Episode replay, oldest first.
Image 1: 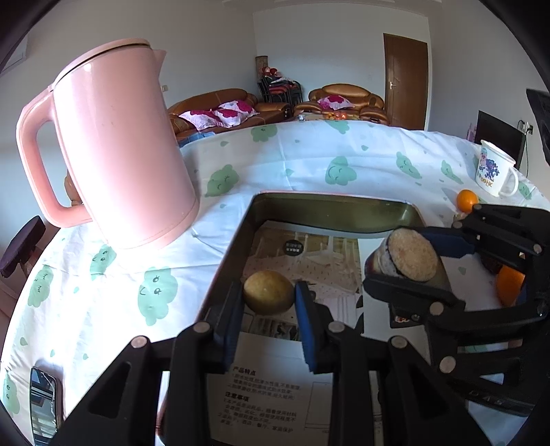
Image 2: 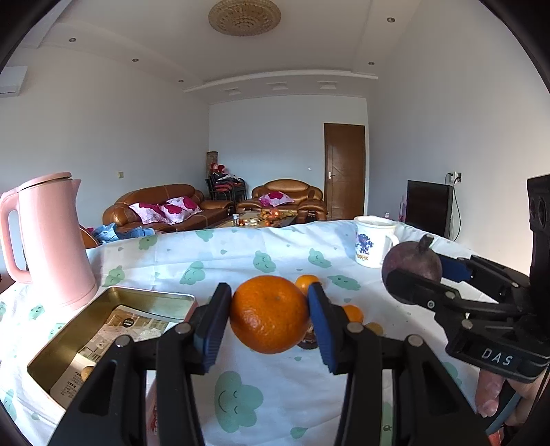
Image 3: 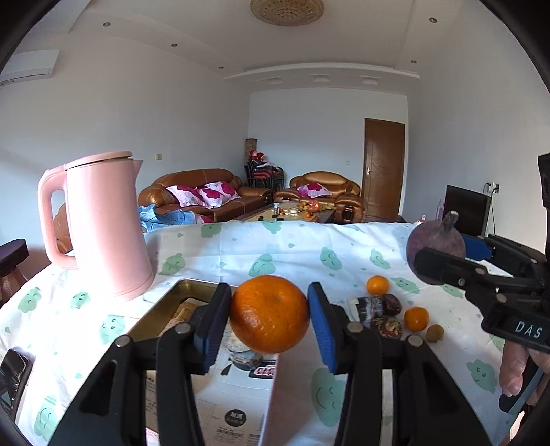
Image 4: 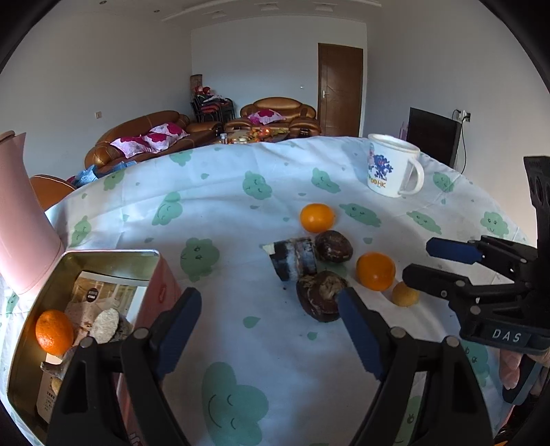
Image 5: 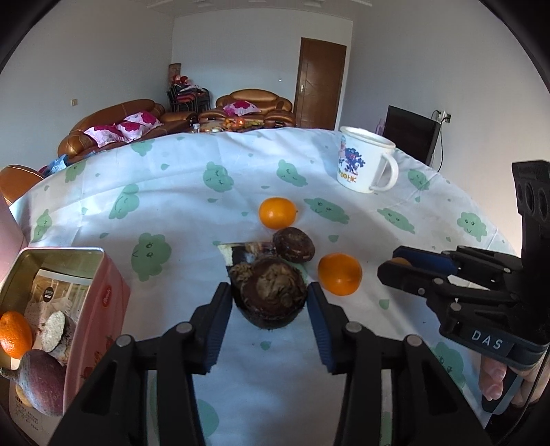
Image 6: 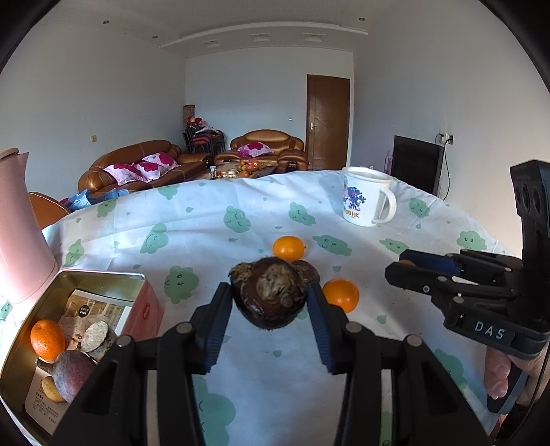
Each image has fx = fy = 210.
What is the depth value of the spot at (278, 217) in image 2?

about 224.4 cm

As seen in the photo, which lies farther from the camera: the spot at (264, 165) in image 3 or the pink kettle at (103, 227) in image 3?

the spot at (264, 165) in image 3

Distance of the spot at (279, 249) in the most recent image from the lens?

about 25.9 cm

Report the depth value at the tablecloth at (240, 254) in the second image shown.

about 44.0 cm

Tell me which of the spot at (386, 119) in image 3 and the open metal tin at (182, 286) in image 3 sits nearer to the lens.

the open metal tin at (182, 286) in image 3

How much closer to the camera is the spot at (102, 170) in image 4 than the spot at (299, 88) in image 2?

189.0 cm

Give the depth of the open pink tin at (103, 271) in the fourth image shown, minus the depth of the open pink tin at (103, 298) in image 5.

7.1 cm

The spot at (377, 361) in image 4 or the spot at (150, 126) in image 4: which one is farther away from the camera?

the spot at (150, 126) in image 4

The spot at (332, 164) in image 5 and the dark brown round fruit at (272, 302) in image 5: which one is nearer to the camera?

the dark brown round fruit at (272, 302) in image 5

